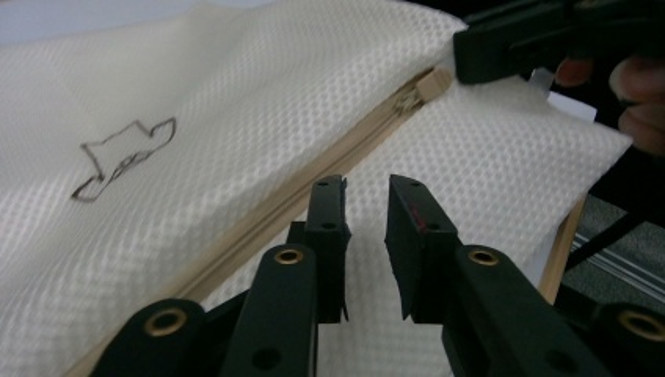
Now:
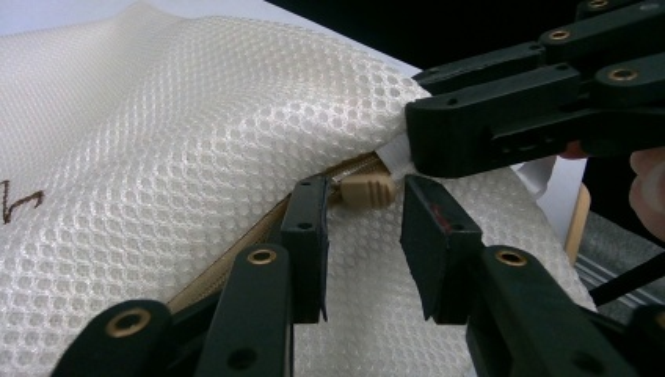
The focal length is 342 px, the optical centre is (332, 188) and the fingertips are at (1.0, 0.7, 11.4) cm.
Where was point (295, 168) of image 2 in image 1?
[373, 93]
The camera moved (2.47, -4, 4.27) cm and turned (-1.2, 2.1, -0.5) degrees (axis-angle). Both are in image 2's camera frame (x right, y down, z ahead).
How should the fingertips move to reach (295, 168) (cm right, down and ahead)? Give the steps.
In image 1: (373, 93)
Lens distortion: small
With the camera's turn undone = (373, 93) rotated by (1.2, -2.1, 0.5) degrees = (361, 86)
Disparity in y = 86 - 168 = -82 px
Pixels from centre = 86 - 188 = -102 px
Depth = (focal length * move down - pixels from centre * move ahead) / disparity = (342 * (-4) - (-102) * 4.27) / (-82) = (-1368 - (-435.54)) / (-82) = -932.46 / (-82) = 11.4 cm
Right of the camera = (x - centre x) * depth / focal length = (295 - 332) * 11.4 / 342 = -1.2 cm
Down from the camera = (y - centre y) * depth / focal length = (168 - 188) * 11.4 / 342 = -0.7 cm
Offset = (right, down, depth) - fingertips = (-1.2, -0.7, 11.4) - (1.0, 0.7, 11.4) = (-2.2, -1.4, 0.0) cm
Between the fingers? maybe
